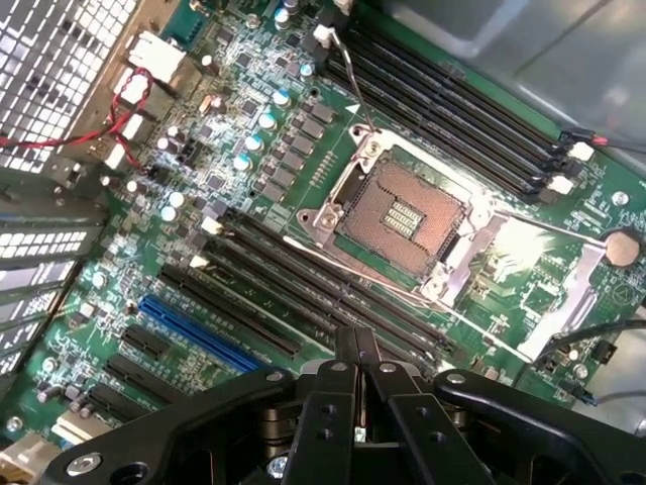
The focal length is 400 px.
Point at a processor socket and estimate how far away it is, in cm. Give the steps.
Location: (399, 212)
Edges: (360, 273), (434, 152)
Size in the image = √((434 − 360)² + (273 − 152)²) = 142 px
Actual size ≈ 8.0 cm
Distance = focal length × actual size ÷ size in the image = 400 × 8.0 ÷ 142 = 22.5 cm
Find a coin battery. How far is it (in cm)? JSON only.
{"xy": [623, 248], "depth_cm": 21.8}
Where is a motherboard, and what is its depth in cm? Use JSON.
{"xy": [233, 132], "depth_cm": 22.3}
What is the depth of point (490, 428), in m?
0.101
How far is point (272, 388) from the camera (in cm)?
10.4
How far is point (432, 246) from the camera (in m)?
0.223
